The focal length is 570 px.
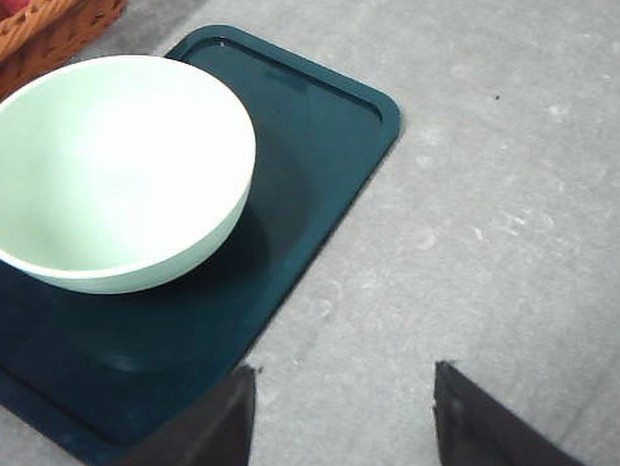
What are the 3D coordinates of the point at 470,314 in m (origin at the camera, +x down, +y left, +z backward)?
(0.044, -0.085, -0.297)

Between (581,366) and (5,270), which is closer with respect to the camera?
(581,366)

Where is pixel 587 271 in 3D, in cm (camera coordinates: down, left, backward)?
(2.2, -15.6, -31.0)

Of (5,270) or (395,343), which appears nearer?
(395,343)

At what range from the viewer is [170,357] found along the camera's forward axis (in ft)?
0.93

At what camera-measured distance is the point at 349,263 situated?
31.5 cm

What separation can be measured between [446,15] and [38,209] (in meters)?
0.31

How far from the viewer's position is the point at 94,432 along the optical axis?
10.40 inches

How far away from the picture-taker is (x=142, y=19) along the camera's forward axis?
0.42m

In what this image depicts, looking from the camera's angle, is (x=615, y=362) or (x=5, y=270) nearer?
(x=615, y=362)

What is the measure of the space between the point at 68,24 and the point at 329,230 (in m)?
0.21

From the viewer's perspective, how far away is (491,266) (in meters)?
0.31

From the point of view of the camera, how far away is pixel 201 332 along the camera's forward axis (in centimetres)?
29.0

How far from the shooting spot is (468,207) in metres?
0.33

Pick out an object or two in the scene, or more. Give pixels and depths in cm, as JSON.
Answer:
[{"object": "grey table", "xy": [560, 172], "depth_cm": 34.7}]

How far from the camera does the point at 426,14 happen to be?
16.83 inches

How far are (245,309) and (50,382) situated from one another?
0.10 metres

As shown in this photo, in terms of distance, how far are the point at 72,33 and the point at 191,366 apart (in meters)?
0.24
